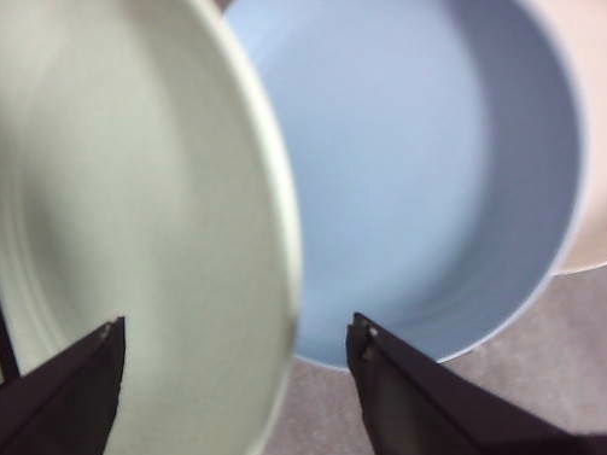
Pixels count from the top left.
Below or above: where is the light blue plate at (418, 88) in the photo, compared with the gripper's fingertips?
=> above
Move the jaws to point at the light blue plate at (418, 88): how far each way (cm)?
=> 8.3 cm right, then 4.1 cm up
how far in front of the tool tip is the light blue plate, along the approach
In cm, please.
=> about 14.5 cm
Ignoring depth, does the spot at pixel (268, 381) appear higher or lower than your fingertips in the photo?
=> lower
